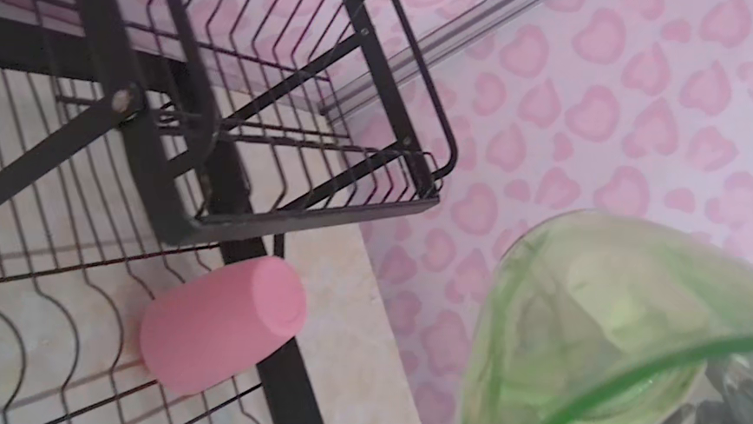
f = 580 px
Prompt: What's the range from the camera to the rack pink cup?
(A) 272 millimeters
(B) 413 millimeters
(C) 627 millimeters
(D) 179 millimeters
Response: B

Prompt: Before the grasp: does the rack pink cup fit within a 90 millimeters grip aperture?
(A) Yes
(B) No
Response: A

